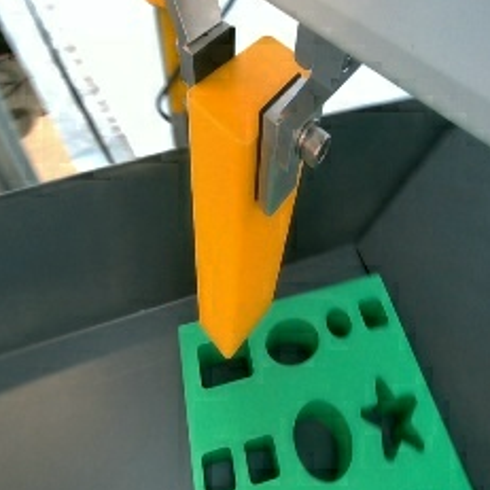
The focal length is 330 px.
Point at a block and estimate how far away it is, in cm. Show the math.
Pixel: (329, 399)
Opposite edges: (186, 412), (427, 388)
Apparent size = sqrt((427 - 186)^2 + (412 - 388)^2) = 242 px
Actual size ≈ 23.1 cm
Distance from the camera = focal length * actual size / apparent size = 330 * 23.1 / 242 = 31.5 cm
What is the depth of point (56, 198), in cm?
31.6
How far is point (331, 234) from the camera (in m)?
0.434
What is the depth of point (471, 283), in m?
0.342
